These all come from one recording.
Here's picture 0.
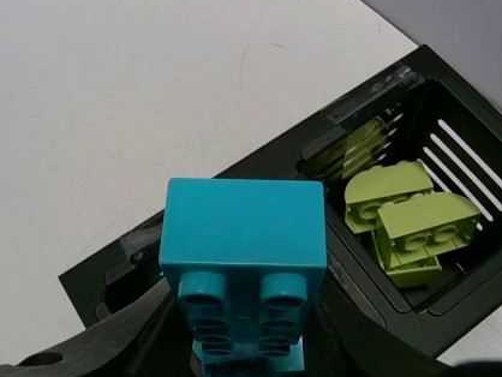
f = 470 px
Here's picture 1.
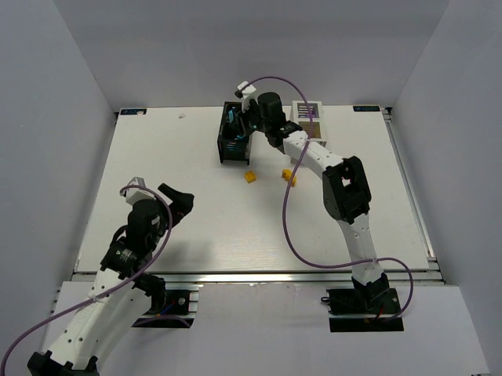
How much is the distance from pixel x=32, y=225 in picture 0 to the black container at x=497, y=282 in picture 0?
In the real scene, pixel x=32, y=225 in picture 0 and the black container at x=497, y=282 in picture 0 are separated by 0.294m, point to point.

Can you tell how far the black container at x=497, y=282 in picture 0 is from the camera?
Looking through the camera, the black container at x=497, y=282 in picture 0 is about 0.167m away.

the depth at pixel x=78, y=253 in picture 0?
Judging by eye, pixel x=78, y=253 in picture 0 is 0.321m from the camera.

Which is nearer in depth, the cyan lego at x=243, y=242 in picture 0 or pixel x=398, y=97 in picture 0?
Weighing the cyan lego at x=243, y=242 in picture 0 against pixel x=398, y=97 in picture 0 for camera distance, the nearer is the cyan lego at x=243, y=242 in picture 0.

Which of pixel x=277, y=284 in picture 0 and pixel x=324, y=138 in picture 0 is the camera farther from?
In terms of distance to the camera, between pixel x=277, y=284 in picture 0 and pixel x=324, y=138 in picture 0 the larger belongs to pixel x=324, y=138 in picture 0.

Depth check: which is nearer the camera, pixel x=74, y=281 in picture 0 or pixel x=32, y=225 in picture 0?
Of pixel x=74, y=281 in picture 0 and pixel x=32, y=225 in picture 0, the one in front from the camera's view is pixel x=74, y=281 in picture 0.

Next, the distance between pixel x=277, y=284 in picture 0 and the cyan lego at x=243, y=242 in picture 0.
The 3D distance between pixel x=277, y=284 in picture 0 and the cyan lego at x=243, y=242 in picture 0 comes to 0.011m.

